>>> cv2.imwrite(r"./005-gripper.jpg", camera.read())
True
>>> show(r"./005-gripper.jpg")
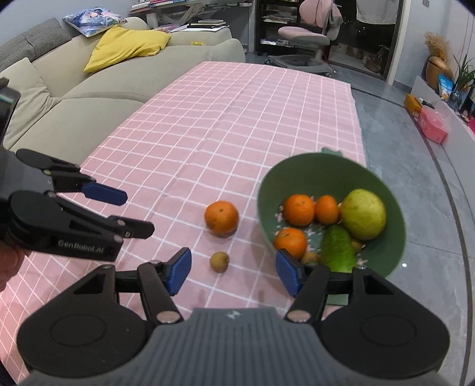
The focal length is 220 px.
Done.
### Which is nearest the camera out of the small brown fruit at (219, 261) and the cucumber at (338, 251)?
The cucumber

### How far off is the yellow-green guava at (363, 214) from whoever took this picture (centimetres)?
Approximately 24.1 cm

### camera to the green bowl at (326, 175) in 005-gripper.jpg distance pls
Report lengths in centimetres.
Approximately 30.4 cm

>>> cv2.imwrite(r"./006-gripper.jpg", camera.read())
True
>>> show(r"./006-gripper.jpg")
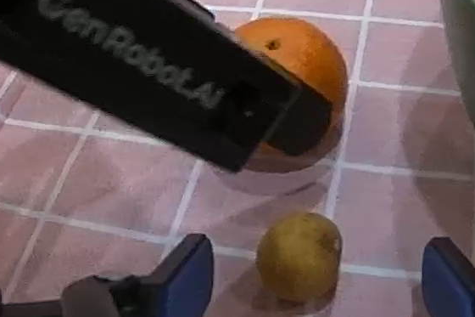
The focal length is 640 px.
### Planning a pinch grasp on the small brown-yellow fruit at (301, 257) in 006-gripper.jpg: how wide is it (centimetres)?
Approximately 2.3 cm

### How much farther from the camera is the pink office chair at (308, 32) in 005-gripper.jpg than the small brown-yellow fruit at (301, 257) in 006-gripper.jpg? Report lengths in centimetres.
126.6 cm

